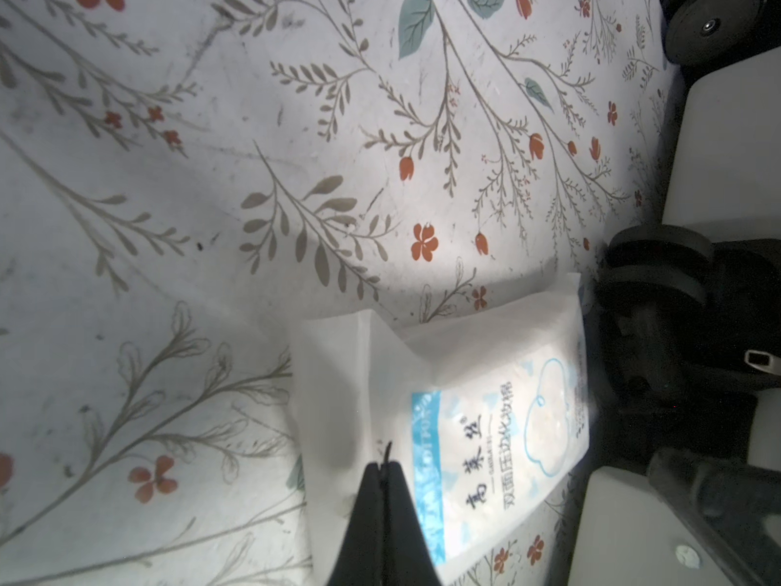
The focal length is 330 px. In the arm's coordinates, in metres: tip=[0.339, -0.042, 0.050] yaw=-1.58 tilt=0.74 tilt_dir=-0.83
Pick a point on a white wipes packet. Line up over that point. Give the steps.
White wipes packet: pixel (470, 389)
Going straight down, the gripper lands at: (355, 464)
Offset right in the picture ≈ 0.039 m
Offset up in the picture ≈ 0.019 m
Picture right, in the arm's axes = (cos(yaw), sin(yaw)) = (cos(-1.58), sin(-1.58)) = (-0.009, -1.000)
Picture up, in the arm's axes = (-sin(yaw), cos(yaw)) = (1.000, -0.009)
Move = offset right · picture right + offset up · picture up = 0.039 · (-0.009, -1.000) + 0.019 · (1.000, -0.009) = (0.019, -0.039) m
Target = tip + move = (0.339, -0.042) + (0.019, -0.039) = (0.358, -0.081) m
Distance to move = √(0.019² + (-0.039)²) = 0.043 m
Lined up before moving (within 0.02 m)? 0.043 ≥ 0.02, so no
